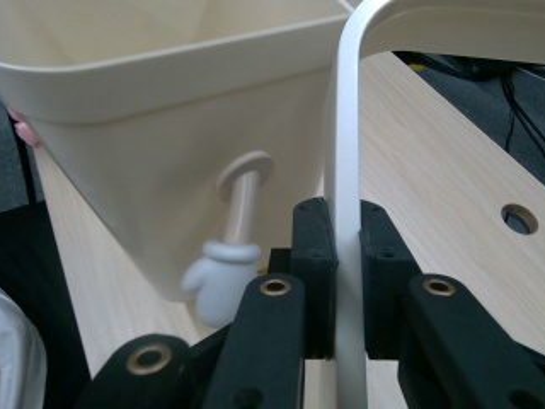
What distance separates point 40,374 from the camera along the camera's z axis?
40.1cm

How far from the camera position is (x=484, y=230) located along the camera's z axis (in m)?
0.45

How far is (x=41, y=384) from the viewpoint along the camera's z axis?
0.40 m

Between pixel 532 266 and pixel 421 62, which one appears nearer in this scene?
pixel 532 266

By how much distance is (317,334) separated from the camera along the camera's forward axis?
3.07 inches

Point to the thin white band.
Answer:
(344, 212)

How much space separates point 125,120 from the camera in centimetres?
14.4

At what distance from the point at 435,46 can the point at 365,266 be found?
137 millimetres

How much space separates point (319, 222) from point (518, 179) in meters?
0.54

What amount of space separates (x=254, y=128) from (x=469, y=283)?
34.7 cm

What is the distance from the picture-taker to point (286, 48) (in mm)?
149

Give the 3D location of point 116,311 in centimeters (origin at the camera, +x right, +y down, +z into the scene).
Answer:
(-15.2, 10.4, 37.6)

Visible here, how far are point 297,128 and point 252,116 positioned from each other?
0.103ft

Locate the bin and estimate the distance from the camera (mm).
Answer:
(140,128), 150 mm

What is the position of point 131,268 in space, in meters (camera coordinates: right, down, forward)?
(-0.147, 0.067, 0.403)

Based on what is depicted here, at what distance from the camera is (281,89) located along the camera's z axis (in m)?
0.17

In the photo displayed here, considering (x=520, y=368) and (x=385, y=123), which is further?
(x=385, y=123)

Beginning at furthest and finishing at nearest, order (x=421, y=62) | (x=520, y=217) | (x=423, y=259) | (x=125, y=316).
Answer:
(x=421, y=62), (x=520, y=217), (x=423, y=259), (x=125, y=316)

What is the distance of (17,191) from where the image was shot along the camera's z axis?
1220 mm
